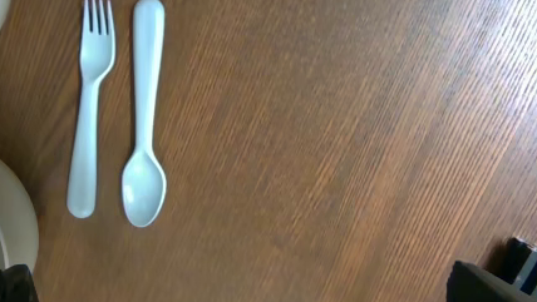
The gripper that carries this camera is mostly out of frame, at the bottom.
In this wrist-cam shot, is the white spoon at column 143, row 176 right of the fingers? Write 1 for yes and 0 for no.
0
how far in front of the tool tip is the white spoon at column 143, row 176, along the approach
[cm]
18.5 centimeters in the pointing direction.
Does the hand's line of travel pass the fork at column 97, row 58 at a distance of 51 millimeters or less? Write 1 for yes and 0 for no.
0
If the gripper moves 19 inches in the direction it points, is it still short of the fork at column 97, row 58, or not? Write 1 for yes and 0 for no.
0
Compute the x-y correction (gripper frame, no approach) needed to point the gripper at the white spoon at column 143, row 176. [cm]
You'd move 6.4 centimeters left and 7.6 centimeters down.
